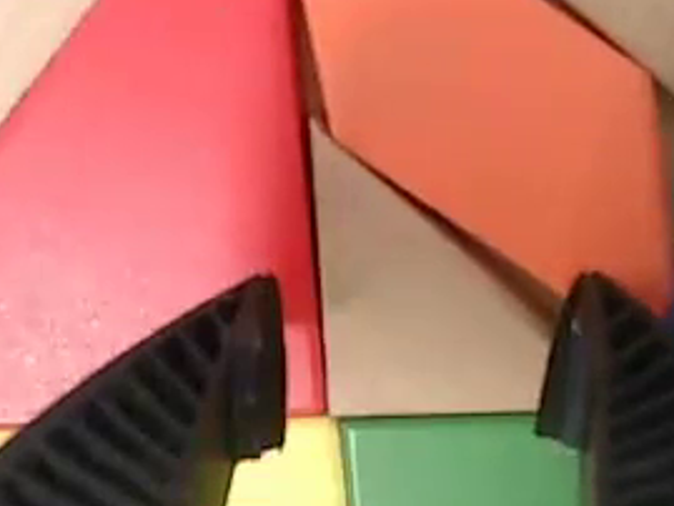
> Compute the depth of the red triangle located at x=126, y=166 in camera coordinates.
Maybe 0.140 meters.
> how far between the point at x=600, y=156 and the red triangle located at x=126, y=166
That's roughly 0.057 meters.
> What depth would a depth sensor at the camera report for the point at x=171, y=236?
Looks like 0.142 meters.
